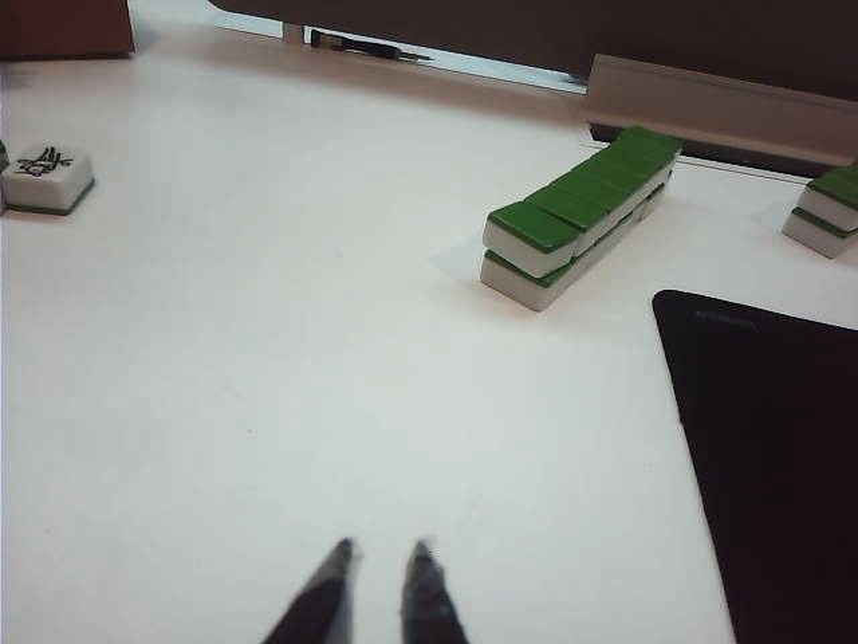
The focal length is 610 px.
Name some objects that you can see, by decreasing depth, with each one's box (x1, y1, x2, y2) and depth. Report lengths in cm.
black pen: [311, 28, 432, 60], 67.1 cm
black tablet: [653, 291, 858, 644], 31.9 cm

